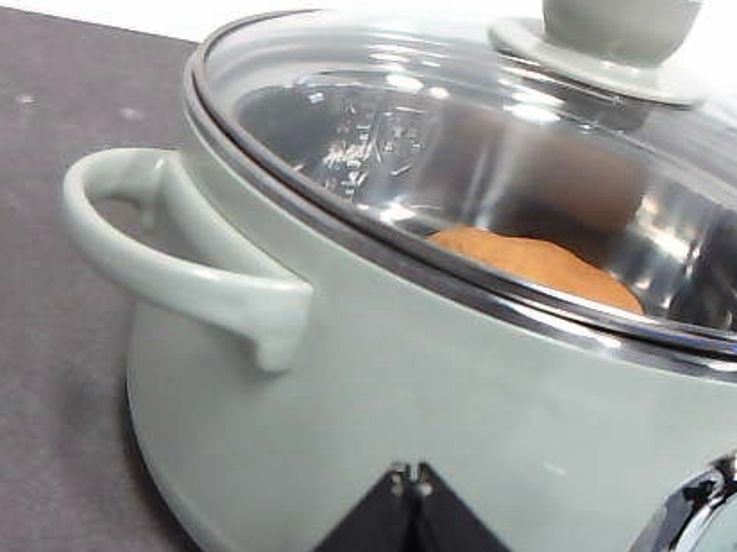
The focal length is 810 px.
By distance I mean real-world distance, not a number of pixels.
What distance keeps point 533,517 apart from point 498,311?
0.175 ft

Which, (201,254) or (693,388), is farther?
(201,254)

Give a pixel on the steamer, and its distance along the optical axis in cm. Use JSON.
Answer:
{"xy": [414, 413], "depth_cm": 18.5}

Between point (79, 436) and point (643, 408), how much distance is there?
0.667ft

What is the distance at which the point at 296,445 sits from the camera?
0.203 meters

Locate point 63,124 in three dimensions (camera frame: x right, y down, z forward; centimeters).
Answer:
(-18.7, -9.3, 51.9)

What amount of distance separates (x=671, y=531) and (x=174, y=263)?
132mm

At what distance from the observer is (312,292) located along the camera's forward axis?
187 millimetres

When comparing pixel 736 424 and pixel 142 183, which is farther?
pixel 142 183

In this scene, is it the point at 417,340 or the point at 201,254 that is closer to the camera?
the point at 417,340

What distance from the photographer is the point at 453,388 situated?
0.180 metres

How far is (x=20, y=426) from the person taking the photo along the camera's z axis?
0.958 ft

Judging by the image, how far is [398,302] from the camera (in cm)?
17.7

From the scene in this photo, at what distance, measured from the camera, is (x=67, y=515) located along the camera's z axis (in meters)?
0.263

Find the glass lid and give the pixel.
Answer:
(576,165)

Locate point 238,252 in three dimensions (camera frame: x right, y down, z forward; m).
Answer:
(-0.031, -0.005, 0.196)

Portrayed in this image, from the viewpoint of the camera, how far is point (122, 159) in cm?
22.4

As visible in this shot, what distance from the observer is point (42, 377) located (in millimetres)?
316

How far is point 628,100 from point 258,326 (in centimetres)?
13.7
